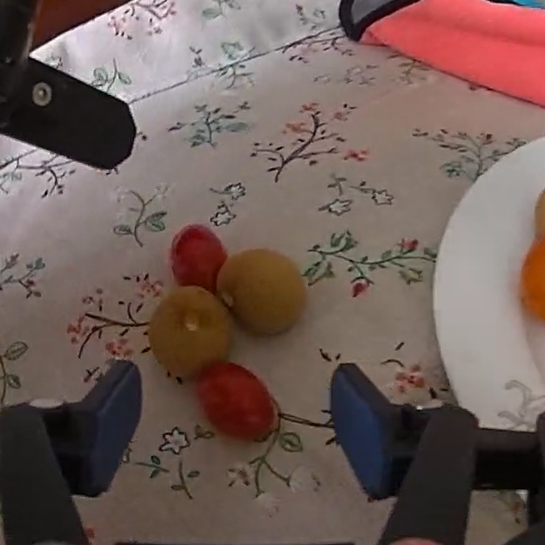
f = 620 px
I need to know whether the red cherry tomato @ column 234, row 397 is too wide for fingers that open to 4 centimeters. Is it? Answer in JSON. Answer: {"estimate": false}
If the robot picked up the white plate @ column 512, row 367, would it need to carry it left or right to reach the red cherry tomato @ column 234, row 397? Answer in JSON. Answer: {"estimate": "left"}
